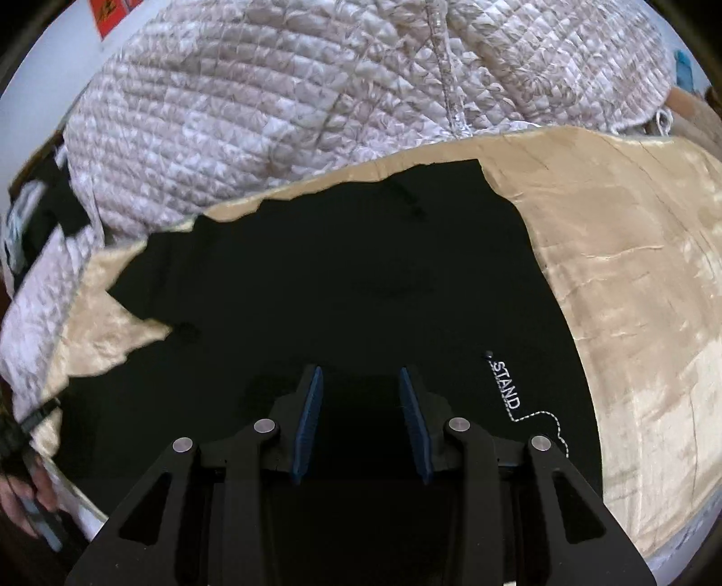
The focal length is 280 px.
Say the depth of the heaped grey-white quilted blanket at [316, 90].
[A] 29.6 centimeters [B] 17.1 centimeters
[A] 29.6 centimeters
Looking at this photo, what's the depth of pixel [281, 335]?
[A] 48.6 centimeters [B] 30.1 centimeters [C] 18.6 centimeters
[C] 18.6 centimeters
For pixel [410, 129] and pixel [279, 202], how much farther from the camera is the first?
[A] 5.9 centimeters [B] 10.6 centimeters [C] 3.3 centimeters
[A] 5.9 centimeters
